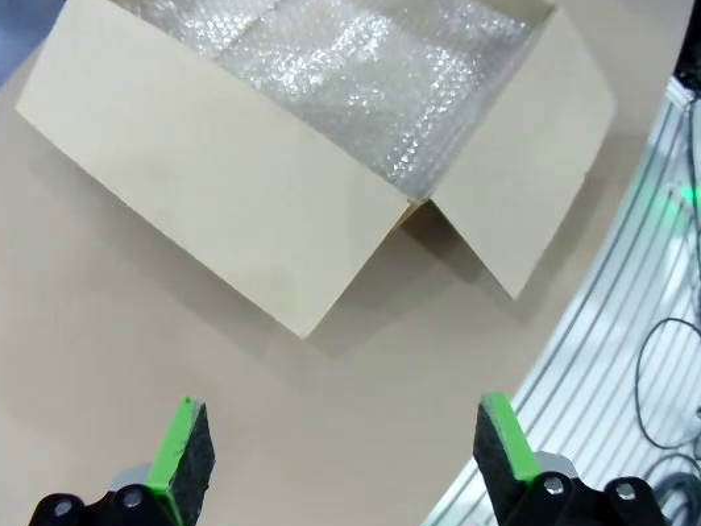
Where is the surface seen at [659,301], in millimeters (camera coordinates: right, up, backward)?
(465, -53, -613)

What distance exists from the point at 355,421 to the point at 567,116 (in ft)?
1.045

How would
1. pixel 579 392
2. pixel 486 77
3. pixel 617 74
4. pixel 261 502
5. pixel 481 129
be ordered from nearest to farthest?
1. pixel 481 129
2. pixel 261 502
3. pixel 486 77
4. pixel 617 74
5. pixel 579 392

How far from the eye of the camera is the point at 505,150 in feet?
1.107

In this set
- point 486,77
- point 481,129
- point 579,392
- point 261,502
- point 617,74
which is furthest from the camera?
point 579,392

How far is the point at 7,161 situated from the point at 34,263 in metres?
0.113

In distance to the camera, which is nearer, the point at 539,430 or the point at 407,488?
the point at 407,488

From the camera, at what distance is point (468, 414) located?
1.315ft

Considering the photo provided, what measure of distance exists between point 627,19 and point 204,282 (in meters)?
0.629

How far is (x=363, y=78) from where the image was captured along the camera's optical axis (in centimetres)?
42.0

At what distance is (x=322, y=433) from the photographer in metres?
0.380

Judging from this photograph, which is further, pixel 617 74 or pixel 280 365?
pixel 617 74

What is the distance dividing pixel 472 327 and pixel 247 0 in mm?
370

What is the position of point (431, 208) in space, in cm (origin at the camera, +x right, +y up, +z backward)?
(7.3, 4.9, -42.6)

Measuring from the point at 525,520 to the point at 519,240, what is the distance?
0.987 feet

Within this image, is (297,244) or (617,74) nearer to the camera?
(297,244)

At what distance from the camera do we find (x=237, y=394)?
1.232 ft

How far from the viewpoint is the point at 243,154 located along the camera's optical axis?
0.322 meters

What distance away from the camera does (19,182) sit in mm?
374

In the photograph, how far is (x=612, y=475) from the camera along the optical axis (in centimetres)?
55.6

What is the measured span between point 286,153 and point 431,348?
20.6cm

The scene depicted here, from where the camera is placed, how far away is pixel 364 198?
1.042 ft

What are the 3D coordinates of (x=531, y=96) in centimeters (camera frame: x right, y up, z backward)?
(14.6, 13.3, -34.9)
